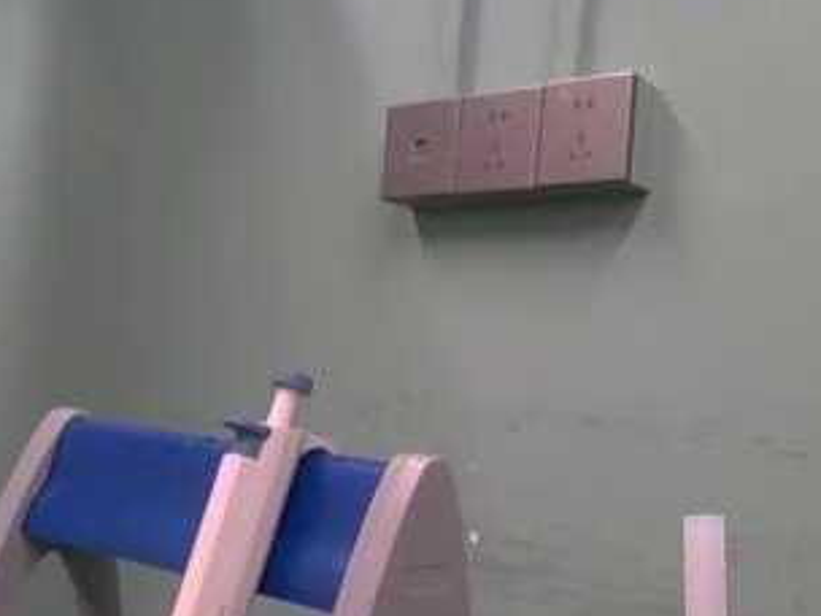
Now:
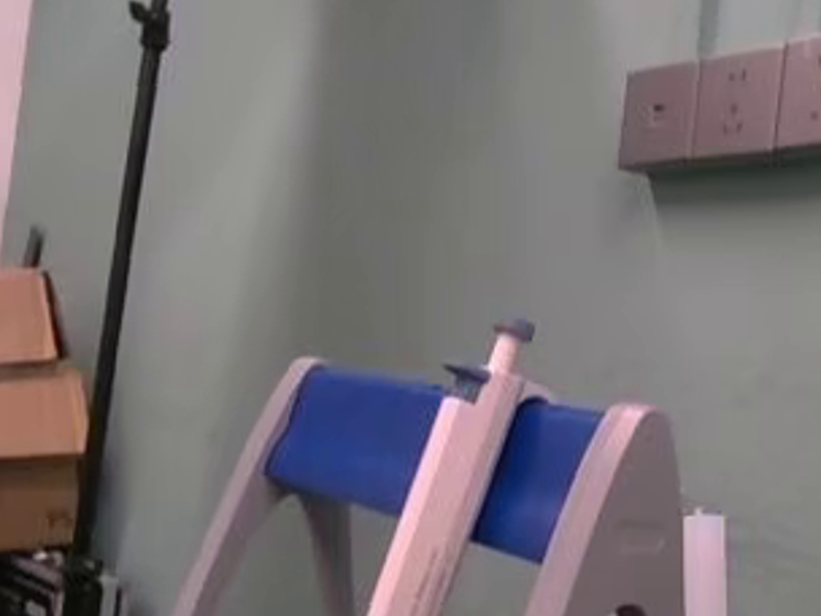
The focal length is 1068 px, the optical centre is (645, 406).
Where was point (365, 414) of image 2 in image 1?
[136, 469]
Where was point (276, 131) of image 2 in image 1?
out of view
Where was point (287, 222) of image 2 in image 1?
[16, 247]
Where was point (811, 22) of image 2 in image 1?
[567, 67]
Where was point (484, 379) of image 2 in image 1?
[266, 434]
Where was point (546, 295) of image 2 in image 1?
[311, 327]
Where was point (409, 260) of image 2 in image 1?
[159, 289]
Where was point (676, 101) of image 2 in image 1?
[438, 137]
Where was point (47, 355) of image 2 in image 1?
out of view
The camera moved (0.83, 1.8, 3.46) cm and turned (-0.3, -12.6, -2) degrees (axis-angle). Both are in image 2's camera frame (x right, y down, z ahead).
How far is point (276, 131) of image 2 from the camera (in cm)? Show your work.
Match in image 1: out of view, so can't triangulate
Depth by eye ≈ 150.7 cm
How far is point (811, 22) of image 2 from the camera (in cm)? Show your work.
Match in image 1: (567, 67)
Lens distortion: small
Corrected for the turn = (567, 67) rotated by (0.3, 12.6, 2) degrees = (815, 59)
Parallax in y = 59 - 22 = 37 px
Pixels from centre = 59 - 406 = -347 px
Depth = (focal length · move down - pixels from centre · move ahead) / parallax = (1068 · 1.8 - (-347) · 3.46) / 37 = (1922.4 - (-1200.62)) / 37 = 3123.02 / 37 = 84.4 cm
